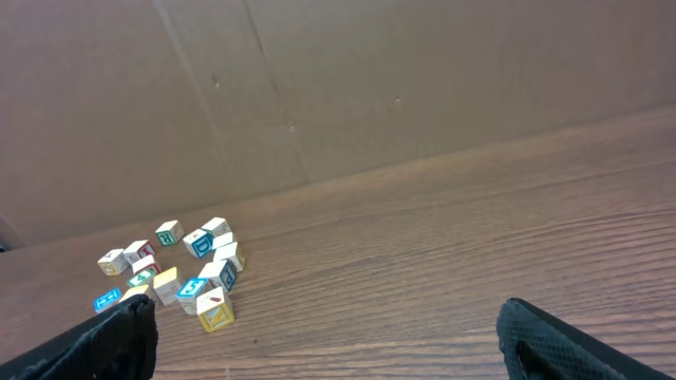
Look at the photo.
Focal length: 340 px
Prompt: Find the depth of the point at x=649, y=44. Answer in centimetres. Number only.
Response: 49.8

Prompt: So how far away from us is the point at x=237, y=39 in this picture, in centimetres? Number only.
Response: 55.6

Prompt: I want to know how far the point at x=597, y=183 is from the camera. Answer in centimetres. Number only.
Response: 40.9

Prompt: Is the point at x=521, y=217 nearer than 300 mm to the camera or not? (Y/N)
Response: N.

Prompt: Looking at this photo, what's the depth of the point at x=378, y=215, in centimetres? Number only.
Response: 48.5

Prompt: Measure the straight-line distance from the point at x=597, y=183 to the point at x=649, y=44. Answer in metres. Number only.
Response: 0.265

